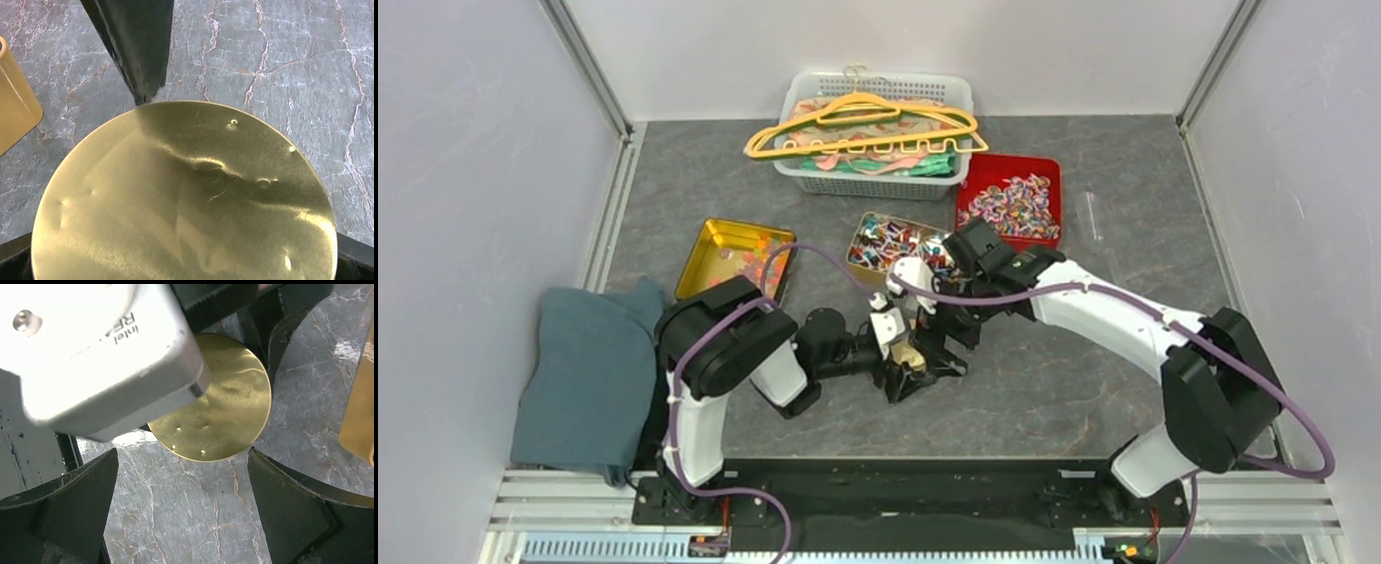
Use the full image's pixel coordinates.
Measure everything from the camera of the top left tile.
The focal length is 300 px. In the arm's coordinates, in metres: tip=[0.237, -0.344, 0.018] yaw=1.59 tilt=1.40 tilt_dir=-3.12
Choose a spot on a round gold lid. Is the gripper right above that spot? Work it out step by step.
Round gold lid: pixel (181, 225)
Where the gripper would land: (182, 209)
Error right in the image ≈ -0.001 m
Error up in the image ≈ -0.032 m
Image right, in the arm's axes = (cos(yaw), sin(yaw)) = (cos(1.59), sin(1.59)) = (-0.019, 1.000)
Image up, in the arm's axes = (-sin(yaw), cos(yaw)) = (-1.000, -0.019)
Move = error right * image right + error up * image up = -0.001 * (-0.019, 1.000) + (-0.032) * (-1.000, -0.019) = (0.032, 0.000) m
New position = tip + move = (0.237, -0.344) + (0.032, 0.000) = (0.269, -0.344) m
Length of the move = sqrt(0.032^2 + 0.000^2) = 0.032 m
Lined up (within 0.02 m)? 0.032 >= 0.02, so no
